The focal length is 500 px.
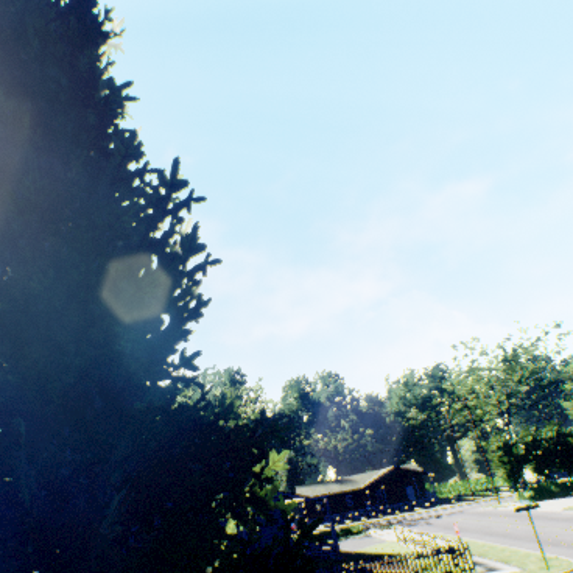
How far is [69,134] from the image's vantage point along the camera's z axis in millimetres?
8836

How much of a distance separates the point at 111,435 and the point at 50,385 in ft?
3.69

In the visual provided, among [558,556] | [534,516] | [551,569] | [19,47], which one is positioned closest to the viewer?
[19,47]

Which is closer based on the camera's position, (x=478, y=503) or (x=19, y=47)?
(x=19, y=47)

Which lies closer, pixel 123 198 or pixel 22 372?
pixel 22 372

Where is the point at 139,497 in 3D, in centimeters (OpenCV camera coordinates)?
(-204, 290, 632)

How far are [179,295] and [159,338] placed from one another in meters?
0.90

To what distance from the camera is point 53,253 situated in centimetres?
633

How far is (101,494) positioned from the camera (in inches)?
227

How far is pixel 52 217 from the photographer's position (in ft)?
21.6

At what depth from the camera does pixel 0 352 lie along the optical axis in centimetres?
623

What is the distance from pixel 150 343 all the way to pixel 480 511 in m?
51.6

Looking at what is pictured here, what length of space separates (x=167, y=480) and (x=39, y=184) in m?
4.31

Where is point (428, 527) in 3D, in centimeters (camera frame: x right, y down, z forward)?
(1230, 2140, 4320)

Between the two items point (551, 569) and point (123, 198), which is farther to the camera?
point (551, 569)

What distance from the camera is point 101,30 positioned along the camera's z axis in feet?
33.0

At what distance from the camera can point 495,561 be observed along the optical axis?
880 inches

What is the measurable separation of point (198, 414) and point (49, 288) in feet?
10.3

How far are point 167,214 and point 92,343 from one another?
2957 millimetres

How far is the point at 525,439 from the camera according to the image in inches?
2110

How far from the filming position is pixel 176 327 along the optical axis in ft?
27.7

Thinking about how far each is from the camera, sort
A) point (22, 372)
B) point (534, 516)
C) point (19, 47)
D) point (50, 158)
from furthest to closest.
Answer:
point (534, 516) → point (50, 158) → point (19, 47) → point (22, 372)

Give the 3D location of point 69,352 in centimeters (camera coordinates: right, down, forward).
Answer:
(-288, 88, 619)
